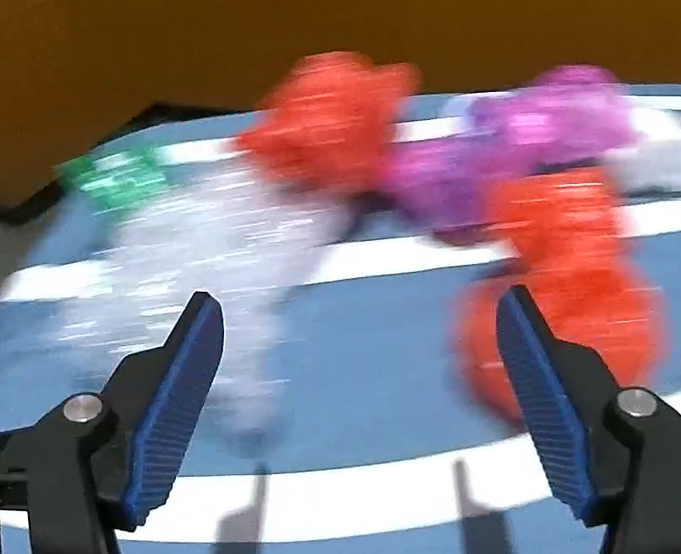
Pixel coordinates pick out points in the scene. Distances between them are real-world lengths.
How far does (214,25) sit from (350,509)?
1.31m

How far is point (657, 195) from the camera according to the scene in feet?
0.99

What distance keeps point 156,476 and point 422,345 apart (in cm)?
17.7

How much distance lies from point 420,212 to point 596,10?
0.90 m

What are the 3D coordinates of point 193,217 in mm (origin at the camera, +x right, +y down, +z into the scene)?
(-65, -25, 232)

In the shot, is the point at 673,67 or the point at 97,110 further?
the point at 97,110

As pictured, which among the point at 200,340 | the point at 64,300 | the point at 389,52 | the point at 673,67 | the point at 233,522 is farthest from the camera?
the point at 389,52

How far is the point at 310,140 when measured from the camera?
0.24 metres

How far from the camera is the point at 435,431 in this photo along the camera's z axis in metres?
0.21

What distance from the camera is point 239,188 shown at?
25.7 centimetres

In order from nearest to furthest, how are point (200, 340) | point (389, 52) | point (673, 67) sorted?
1. point (200, 340)
2. point (673, 67)
3. point (389, 52)

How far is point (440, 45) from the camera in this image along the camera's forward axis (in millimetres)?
1065

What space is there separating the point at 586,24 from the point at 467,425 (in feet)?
3.28

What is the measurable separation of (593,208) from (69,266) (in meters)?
0.28

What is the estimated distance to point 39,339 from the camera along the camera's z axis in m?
0.25

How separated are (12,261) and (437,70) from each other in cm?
109.0

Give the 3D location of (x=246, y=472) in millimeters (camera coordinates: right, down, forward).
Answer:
(-36, 78, 200)

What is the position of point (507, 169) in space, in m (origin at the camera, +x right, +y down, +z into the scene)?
(0.088, -0.054, 0.270)

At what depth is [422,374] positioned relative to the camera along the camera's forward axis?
0.23 m

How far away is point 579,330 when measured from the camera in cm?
17.9

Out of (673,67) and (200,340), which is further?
(673,67)

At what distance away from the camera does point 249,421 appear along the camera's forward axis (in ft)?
0.64

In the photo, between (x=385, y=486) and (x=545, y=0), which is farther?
(x=545, y=0)
